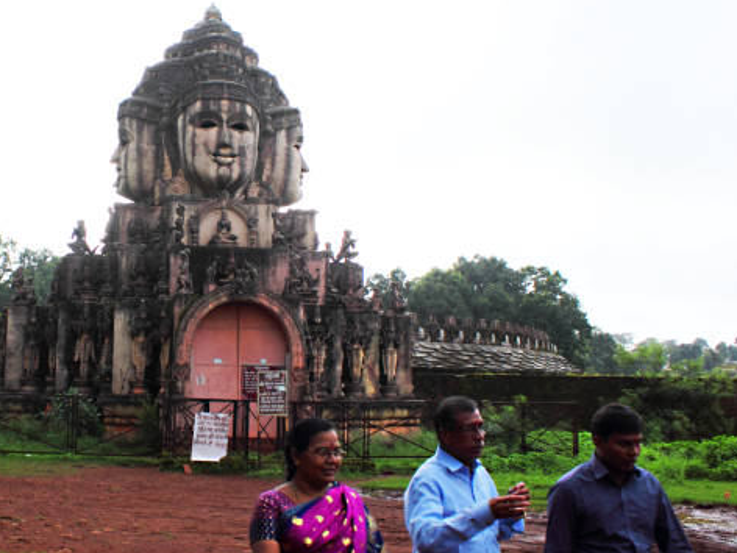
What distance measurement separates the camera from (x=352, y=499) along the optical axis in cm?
391

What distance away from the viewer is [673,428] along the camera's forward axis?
885 inches

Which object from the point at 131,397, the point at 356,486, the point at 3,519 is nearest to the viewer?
the point at 3,519

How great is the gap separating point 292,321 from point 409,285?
152ft

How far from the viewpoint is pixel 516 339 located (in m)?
40.2

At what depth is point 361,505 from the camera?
12.9ft

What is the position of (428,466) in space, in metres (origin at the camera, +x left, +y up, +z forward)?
(-0.30, -0.94, 3.94)

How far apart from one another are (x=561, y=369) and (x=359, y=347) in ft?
69.9

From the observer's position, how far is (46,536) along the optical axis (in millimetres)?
9063

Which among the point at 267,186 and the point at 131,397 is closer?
the point at 131,397

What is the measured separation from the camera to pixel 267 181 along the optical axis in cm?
2331

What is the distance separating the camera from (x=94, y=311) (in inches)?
773

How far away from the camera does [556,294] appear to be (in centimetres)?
5680

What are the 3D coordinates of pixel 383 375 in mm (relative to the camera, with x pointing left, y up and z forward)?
(-388, -2654, 21138)

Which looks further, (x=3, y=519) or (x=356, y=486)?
(x=356, y=486)

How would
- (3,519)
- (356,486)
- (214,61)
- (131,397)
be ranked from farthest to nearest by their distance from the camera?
(214,61) → (131,397) → (356,486) → (3,519)

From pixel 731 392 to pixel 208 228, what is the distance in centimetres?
1569

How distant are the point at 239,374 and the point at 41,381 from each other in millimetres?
6210

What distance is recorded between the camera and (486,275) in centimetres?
6252

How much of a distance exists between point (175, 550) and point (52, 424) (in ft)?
36.5

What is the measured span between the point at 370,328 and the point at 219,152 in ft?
20.9

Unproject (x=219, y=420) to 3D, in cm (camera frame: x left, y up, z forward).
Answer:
(287, -277, 1498)

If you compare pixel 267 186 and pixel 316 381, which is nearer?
pixel 316 381
